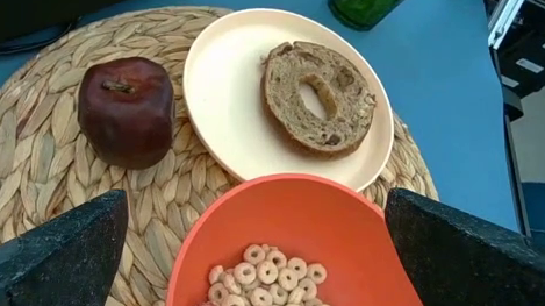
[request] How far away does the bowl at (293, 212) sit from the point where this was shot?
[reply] approximately 0.236 meters
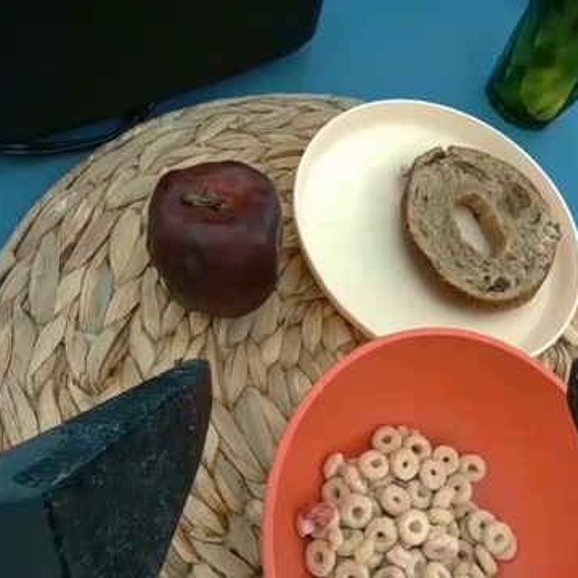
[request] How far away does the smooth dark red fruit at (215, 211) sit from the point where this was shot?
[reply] approximately 0.208 meters
